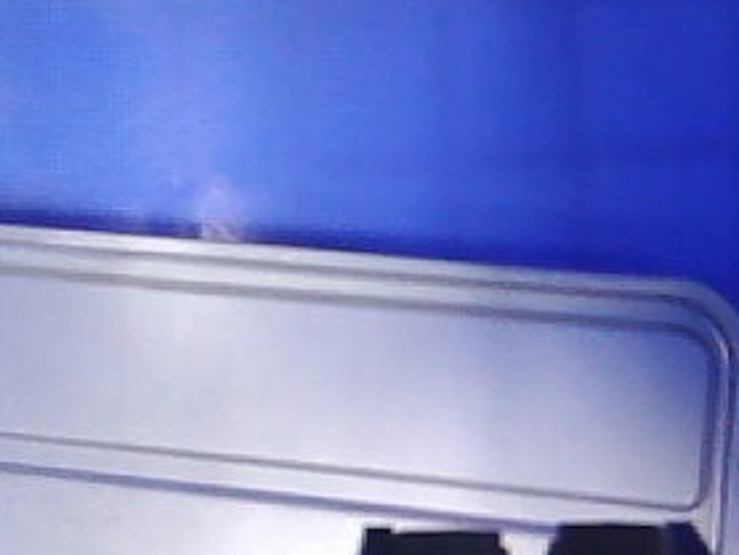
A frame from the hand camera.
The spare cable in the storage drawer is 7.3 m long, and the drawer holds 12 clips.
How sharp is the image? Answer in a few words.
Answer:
Soft and somewhat blurry.
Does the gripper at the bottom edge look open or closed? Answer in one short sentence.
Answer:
The gripper looks open, with a gap between its two dark fingers.
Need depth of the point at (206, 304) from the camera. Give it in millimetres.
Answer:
299
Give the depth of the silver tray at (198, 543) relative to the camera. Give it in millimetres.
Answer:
295
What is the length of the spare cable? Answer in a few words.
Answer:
7.3 m
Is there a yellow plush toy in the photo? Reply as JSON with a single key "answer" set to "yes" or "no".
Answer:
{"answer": "no"}
